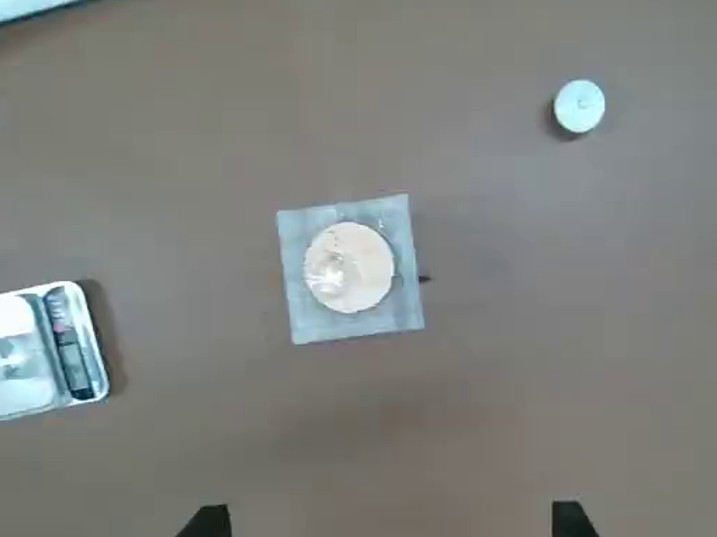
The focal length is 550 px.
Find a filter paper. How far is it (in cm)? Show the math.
Location: (350, 269)
Endpoints: (340, 202), (359, 336)
Size in the image = √((359 - 340)² + (336 - 202)²) = 135 px
True size ≈ 12.6 cm
Depth = focal length × true size / size in the image = 550 × 12.6 / 135 = 51.3 cm
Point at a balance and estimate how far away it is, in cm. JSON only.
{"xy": [38, 357], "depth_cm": 63.8}
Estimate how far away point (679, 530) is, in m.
0.636
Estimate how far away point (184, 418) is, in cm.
67.0
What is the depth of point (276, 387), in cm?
65.5
